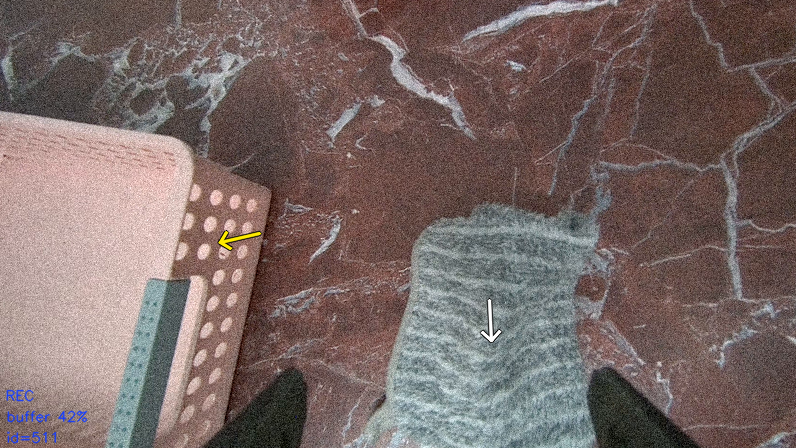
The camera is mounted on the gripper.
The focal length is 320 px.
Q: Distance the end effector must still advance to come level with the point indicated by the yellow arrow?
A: Along the gripper's pointing direction, the point indicated by the yellow arrow lies ahead of the fingertips by 9.6 centimeters.
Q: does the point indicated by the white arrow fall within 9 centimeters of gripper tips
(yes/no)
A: yes
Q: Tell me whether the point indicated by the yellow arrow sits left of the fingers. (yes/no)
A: yes
